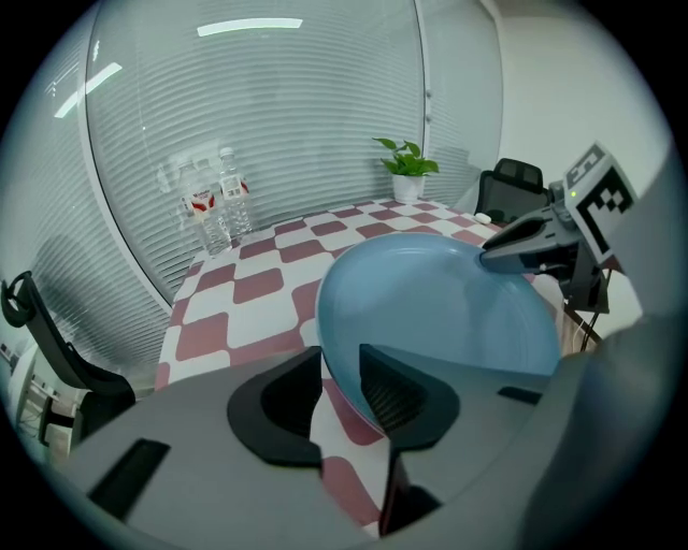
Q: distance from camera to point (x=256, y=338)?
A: ~166 mm
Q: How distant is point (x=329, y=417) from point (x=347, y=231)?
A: ~335 mm
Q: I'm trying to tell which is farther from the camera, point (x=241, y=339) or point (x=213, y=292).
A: point (x=213, y=292)
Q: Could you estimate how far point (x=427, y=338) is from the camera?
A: ~141 mm
